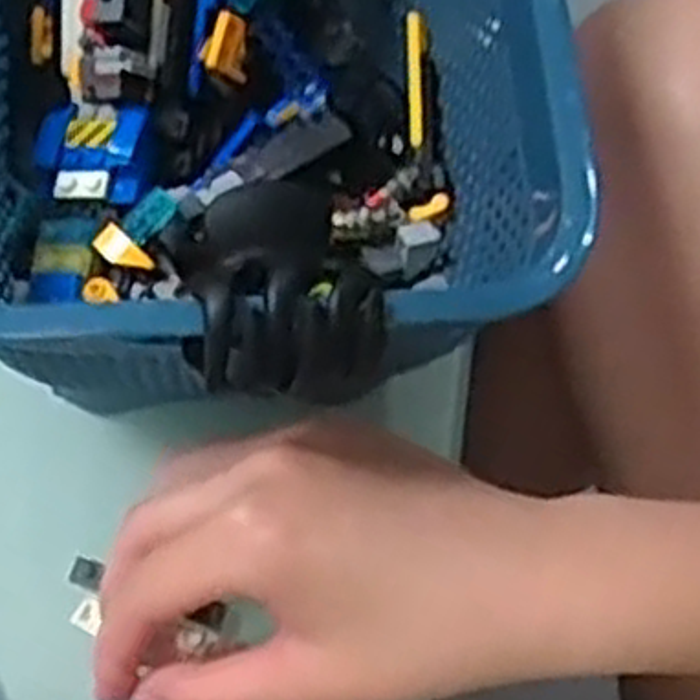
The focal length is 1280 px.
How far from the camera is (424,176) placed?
0.393 m

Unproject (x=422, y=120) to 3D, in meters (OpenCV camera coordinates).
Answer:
(0.021, -0.070, 0.401)

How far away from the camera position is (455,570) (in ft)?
1.029

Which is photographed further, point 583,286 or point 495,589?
point 583,286

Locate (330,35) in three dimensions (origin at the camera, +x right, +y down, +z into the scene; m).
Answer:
(-0.007, -0.096, 0.406)

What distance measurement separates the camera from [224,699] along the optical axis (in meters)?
0.325

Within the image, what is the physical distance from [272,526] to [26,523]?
11.7 cm

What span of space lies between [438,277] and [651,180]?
0.086m

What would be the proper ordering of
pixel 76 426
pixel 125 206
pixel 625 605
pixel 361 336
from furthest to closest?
pixel 76 426
pixel 125 206
pixel 625 605
pixel 361 336

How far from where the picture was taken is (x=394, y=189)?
399 mm

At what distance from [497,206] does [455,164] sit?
0.034 meters

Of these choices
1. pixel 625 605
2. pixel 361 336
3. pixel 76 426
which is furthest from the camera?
pixel 76 426

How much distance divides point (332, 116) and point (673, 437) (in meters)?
0.157

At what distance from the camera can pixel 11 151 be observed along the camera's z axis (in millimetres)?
408

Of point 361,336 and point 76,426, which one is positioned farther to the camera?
point 76,426

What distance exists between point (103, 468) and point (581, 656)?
0.524 ft

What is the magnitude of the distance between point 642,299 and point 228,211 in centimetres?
17.5

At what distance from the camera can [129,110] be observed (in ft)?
1.206

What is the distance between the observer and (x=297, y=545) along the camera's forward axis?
0.306m

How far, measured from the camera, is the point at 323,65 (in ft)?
1.303

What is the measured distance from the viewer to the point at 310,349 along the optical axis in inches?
11.26

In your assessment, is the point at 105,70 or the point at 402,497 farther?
the point at 105,70

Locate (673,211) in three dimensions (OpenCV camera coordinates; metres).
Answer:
(0.103, -0.044, 0.429)
